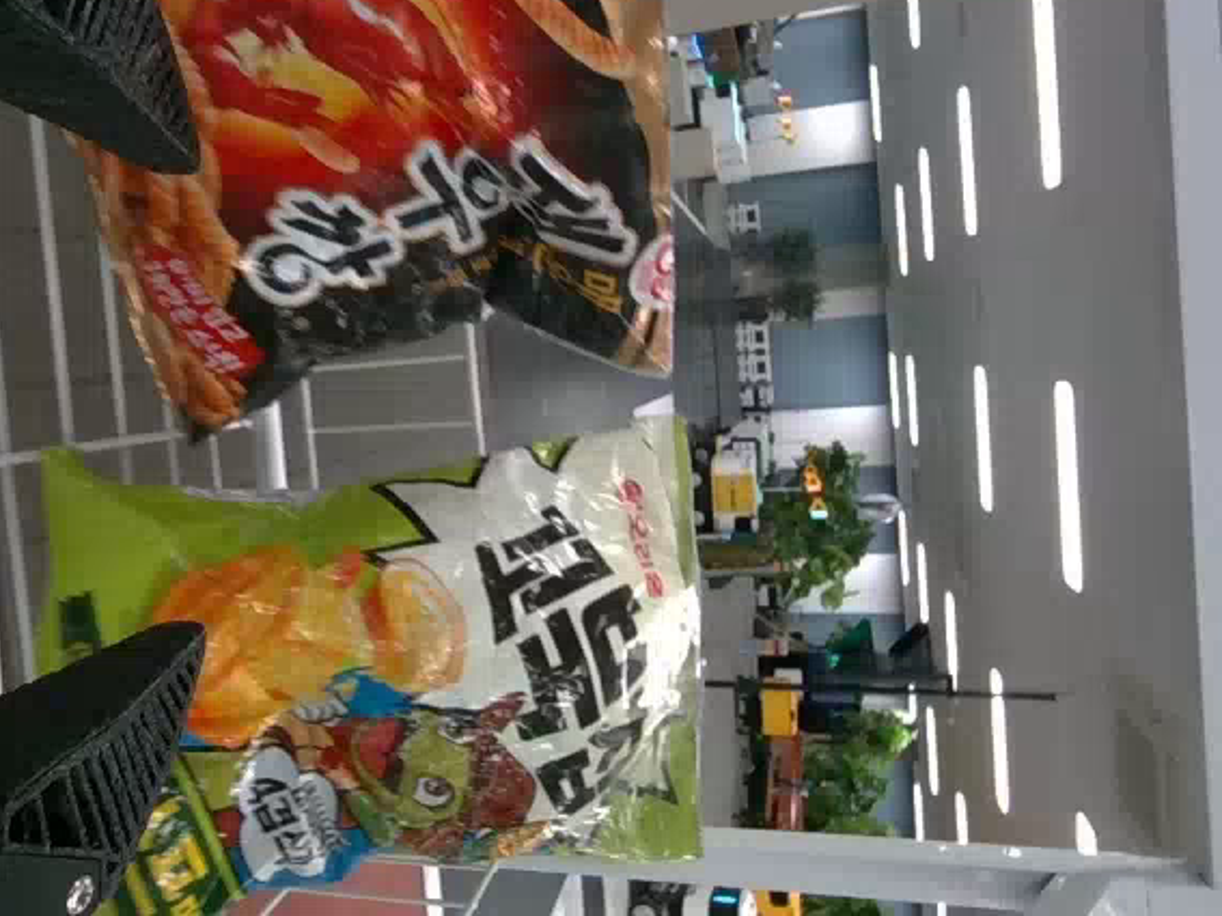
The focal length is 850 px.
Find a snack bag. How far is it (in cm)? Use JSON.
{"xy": [425, 63], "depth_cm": 23.5}
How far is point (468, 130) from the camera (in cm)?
24.6
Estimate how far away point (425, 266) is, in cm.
28.1
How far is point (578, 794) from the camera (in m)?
0.29
